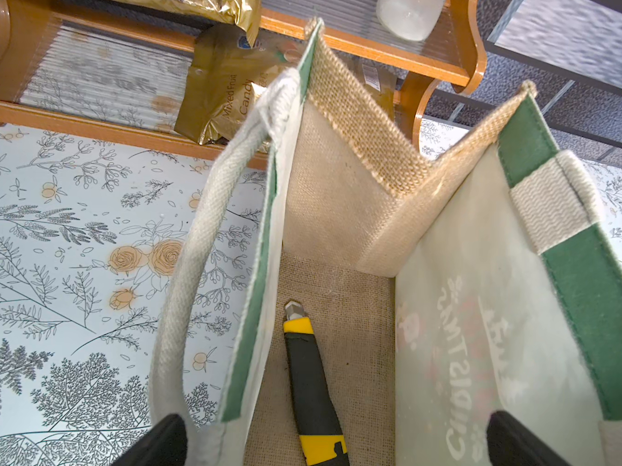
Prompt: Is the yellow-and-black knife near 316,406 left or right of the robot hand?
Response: Left

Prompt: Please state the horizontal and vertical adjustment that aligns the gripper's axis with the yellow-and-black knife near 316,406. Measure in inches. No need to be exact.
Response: Left 1 inch, down 6 inches

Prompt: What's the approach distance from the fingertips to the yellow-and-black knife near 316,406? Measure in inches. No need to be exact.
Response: Roughly 5 inches

